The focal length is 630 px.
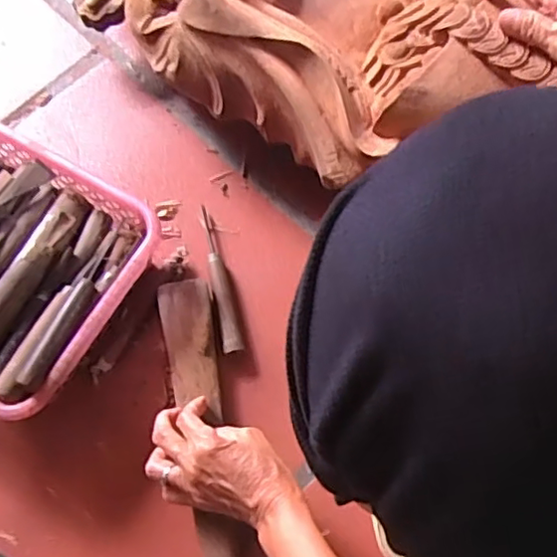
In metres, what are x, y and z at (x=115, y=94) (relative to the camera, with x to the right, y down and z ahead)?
(-0.184, -0.207, 0.750)

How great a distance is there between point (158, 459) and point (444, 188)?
46.0 centimetres

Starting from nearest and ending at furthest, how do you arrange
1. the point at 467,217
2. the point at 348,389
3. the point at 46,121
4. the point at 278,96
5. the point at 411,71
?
the point at 467,217 < the point at 348,389 < the point at 411,71 < the point at 278,96 < the point at 46,121

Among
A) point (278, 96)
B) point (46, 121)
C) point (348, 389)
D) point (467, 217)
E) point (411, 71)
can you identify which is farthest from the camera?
point (46, 121)

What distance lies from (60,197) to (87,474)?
27.2cm

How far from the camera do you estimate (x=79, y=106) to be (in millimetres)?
746

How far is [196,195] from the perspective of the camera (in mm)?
706

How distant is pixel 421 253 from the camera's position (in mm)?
136

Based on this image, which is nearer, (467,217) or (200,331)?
(467,217)

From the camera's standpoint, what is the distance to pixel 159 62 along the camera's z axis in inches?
26.43

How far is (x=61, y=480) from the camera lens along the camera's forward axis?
59.3cm

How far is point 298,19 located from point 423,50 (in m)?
0.13

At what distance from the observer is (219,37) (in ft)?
1.99

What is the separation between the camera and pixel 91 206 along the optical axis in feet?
2.13

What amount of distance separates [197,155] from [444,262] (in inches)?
24.25

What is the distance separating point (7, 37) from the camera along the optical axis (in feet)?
2.60

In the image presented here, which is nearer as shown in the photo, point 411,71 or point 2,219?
point 411,71

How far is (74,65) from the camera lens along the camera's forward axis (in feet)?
2.56

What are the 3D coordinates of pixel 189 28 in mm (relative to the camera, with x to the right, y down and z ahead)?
(-82, -233, 620)

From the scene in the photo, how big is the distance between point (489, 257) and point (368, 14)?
1.760 feet

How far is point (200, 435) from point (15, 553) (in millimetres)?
222

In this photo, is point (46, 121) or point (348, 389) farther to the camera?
point (46, 121)

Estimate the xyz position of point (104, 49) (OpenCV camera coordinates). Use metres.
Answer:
(-0.203, -0.267, 0.781)
